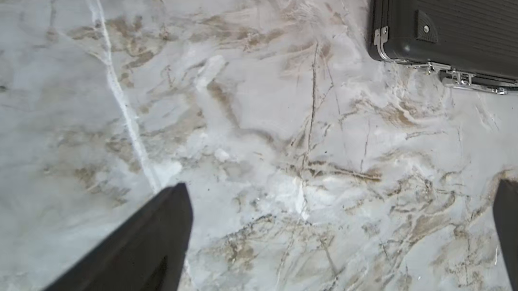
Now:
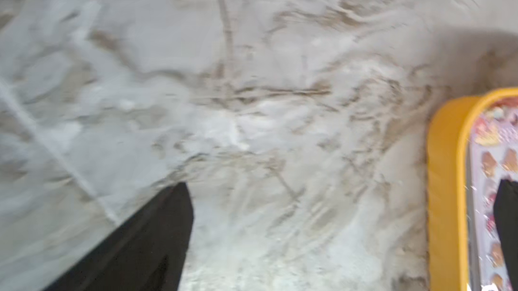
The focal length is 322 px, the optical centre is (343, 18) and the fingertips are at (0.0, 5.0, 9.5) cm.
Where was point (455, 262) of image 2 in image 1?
out of view
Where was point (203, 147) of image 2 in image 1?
[273, 209]
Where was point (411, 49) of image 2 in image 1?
[445, 156]
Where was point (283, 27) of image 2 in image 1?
[355, 113]
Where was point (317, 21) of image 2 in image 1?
[381, 114]
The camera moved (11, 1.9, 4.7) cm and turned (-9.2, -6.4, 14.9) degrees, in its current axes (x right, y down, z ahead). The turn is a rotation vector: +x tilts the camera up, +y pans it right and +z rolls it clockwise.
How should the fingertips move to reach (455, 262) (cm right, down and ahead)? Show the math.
Match in image 1: out of view, so can't triangulate
Depth by eye ~ 24.4 cm
Right of the camera ~ 8.5 cm
Down from the camera ~ 17.3 cm
Offset = (right, down, depth) - fingertips = (8.5, 17.3, 24.4) - (0.0, 5.0, 9.5) = (8.5, 12.3, 14.9) cm
Between the fingers? no
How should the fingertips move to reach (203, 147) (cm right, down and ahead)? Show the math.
Match in image 1: (273, 209)
Lens distortion: small
Corrected for the turn = (273, 209) rotated by (9.2, 6.4, -14.9) degrees = (354, 150)
Shift in x = 354 - 203 = 151 px
Pixels from centre = 354 - 343 = 11 px
Depth = (focal length * move right - pixels from centre * move ahead) / shift = (322 * 11 - 11 * 4.7) / 151 = (3542 - 51.7) / 151 = 3490.3 / 151 = 23.1 cm
Right of the camera ~ -10.1 cm
Down from the camera ~ 8.6 cm
Offset = (right, down, depth) - fingertips = (-10.1, 8.6, 23.1) - (0.0, 5.0, 9.5) = (-10.1, 3.6, 13.6) cm
Between the fingers? no
